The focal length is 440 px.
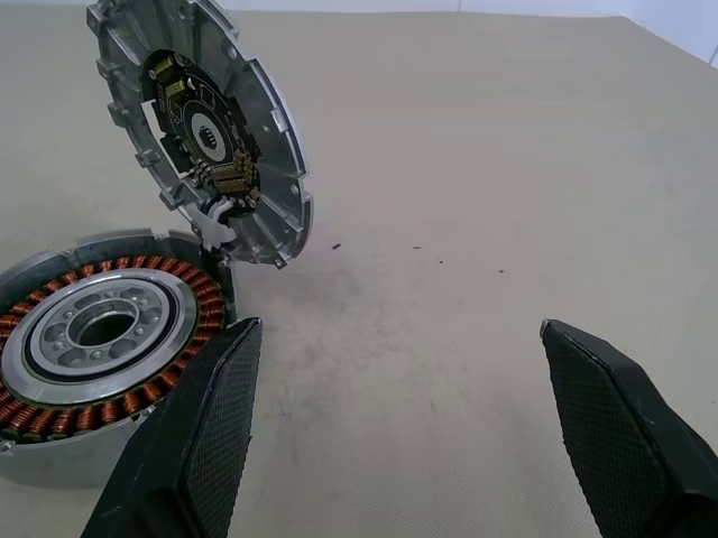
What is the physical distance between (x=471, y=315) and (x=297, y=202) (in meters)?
0.093

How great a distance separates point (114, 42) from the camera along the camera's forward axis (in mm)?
124

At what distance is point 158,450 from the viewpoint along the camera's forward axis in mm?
62

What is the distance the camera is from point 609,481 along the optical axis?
7.3 centimetres

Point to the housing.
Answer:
(101, 337)

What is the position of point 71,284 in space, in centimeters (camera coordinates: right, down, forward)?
(-10.1, 0.6, 15.4)

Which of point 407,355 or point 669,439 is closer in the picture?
point 669,439

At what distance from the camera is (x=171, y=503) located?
59mm

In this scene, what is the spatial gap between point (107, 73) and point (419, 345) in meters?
0.139

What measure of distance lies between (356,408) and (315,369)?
0.022 metres

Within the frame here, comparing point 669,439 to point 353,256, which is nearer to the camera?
point 669,439

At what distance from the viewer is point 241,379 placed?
8.6 cm

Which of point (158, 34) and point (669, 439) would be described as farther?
point (158, 34)

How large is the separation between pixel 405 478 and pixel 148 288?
0.105 meters

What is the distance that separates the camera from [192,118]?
0.429 feet

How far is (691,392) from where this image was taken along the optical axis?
15.0 cm

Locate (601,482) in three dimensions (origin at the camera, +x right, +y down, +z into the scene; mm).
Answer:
(43, 38, 75)

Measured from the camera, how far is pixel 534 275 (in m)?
0.195
